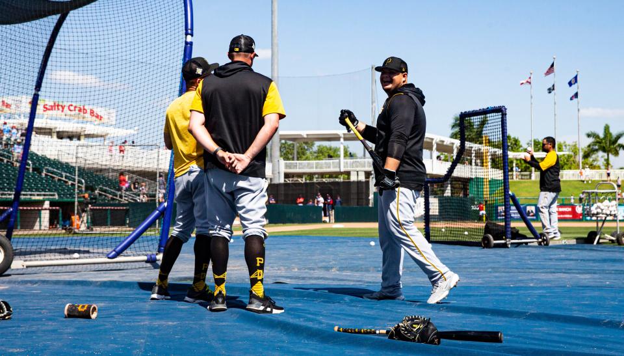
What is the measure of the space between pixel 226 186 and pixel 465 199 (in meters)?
10.7

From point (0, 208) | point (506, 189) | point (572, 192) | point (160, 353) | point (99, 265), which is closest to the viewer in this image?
point (160, 353)

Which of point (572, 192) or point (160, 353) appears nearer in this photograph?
point (160, 353)

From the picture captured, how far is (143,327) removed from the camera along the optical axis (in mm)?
3912

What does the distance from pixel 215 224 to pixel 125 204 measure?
809 inches

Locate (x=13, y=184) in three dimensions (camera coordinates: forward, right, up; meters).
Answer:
(19.62, -9.26, -0.20)

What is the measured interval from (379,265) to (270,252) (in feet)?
9.58

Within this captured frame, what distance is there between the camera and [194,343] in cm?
343

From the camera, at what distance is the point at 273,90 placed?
15.8 feet

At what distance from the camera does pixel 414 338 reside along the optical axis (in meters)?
3.37

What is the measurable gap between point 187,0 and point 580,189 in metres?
68.1

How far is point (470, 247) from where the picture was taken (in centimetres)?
1230

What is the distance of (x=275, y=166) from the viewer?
38562 mm

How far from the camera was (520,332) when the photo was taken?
3762mm

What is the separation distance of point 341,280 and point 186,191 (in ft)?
7.62

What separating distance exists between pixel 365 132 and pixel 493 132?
7.30 meters

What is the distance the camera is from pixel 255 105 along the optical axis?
470 cm

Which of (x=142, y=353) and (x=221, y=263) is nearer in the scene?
(x=142, y=353)

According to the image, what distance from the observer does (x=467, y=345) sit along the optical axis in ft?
10.9

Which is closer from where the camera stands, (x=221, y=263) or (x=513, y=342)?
(x=513, y=342)

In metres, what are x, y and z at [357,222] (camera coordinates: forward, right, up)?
(35.19, 2.55, -2.46)

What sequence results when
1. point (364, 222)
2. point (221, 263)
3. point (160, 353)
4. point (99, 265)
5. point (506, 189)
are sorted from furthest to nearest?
point (364, 222) → point (506, 189) → point (99, 265) → point (221, 263) → point (160, 353)

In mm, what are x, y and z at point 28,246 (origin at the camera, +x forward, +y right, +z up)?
(13508, -6065, -1459)
